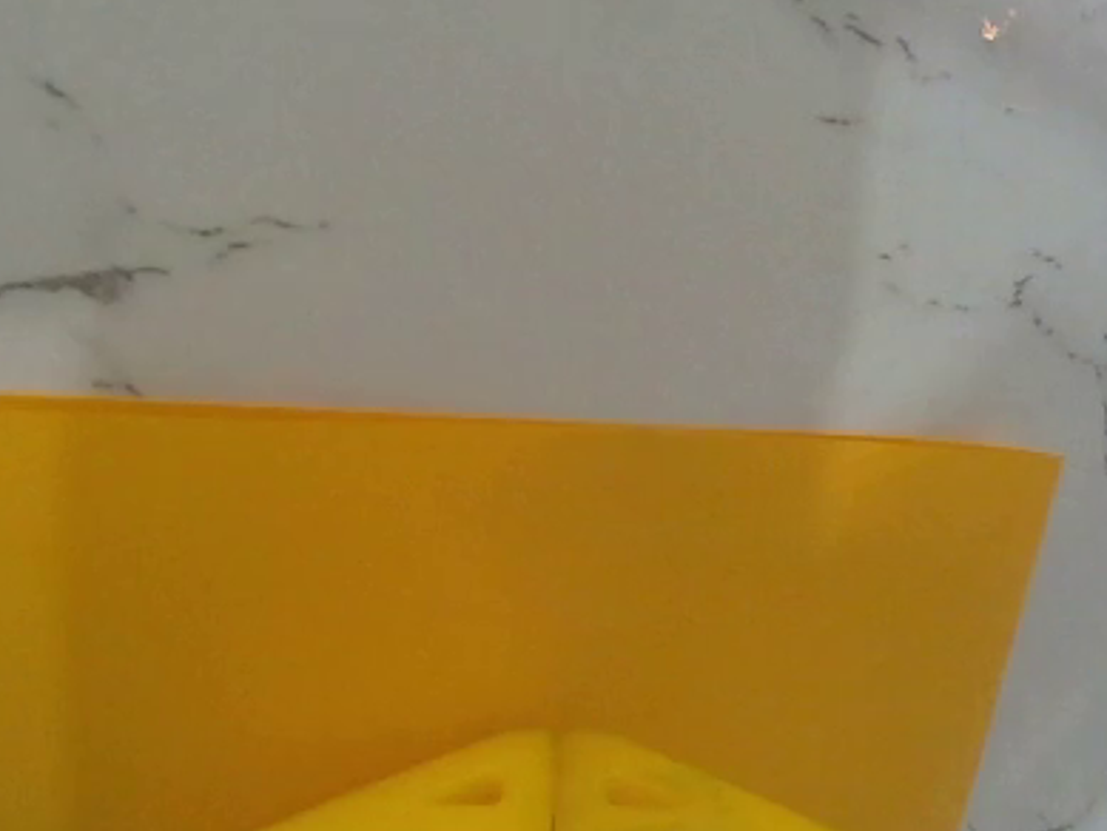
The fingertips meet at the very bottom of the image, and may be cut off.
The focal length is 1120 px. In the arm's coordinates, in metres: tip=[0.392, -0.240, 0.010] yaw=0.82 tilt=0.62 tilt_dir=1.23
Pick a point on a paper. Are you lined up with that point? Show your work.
Paper: pixel (490, 624)
Spot straight below the gripper: (553, 794)
Offset right in the picture ≈ -0.006 m
Offset up in the picture ≈ 0.017 m
Picture right, in the arm's axes = (cos(yaw), sin(yaw)) = (cos(0.82), sin(0.82)) = (0.682, 0.731)
Picture up, in the arm's axes = (-sin(yaw), cos(yaw)) = (-0.731, 0.682)
Move = offset right * picture right + offset up * picture up = -0.006 * (0.682, 0.731) + 0.017 * (-0.731, 0.682) = (-0.017, 0.007) m
New position = tip + move = (0.392, -0.240) + (-0.017, 0.007) = (0.375, -0.233) m
Distance to move = sqrt((-0.017)^2 + 0.007^2) = 0.018 m
Lined up (within 0.02 m)? 0.018 < 0.02, so yes
